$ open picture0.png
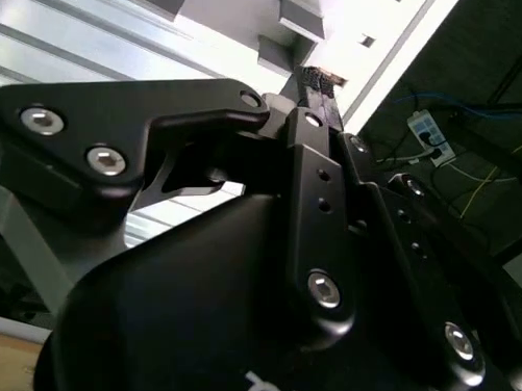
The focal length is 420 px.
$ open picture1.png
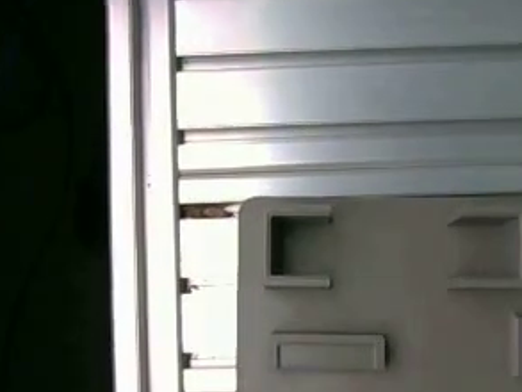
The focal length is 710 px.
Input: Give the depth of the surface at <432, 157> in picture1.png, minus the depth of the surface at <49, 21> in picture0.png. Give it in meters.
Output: 0.060 metres
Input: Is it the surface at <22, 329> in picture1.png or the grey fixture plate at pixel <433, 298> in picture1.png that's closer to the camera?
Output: the grey fixture plate at pixel <433, 298> in picture1.png
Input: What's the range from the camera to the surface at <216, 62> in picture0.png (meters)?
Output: 0.331 metres
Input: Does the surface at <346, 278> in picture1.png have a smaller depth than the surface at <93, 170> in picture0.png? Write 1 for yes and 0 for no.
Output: 0
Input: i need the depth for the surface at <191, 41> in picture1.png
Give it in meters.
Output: 0.393 metres
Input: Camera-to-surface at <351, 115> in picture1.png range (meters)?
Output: 0.380 metres
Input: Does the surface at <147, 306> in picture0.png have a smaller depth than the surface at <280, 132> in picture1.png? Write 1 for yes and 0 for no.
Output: 1
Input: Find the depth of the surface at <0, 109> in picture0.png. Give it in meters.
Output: 0.072 metres
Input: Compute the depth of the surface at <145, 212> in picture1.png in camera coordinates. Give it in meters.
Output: 0.385 metres
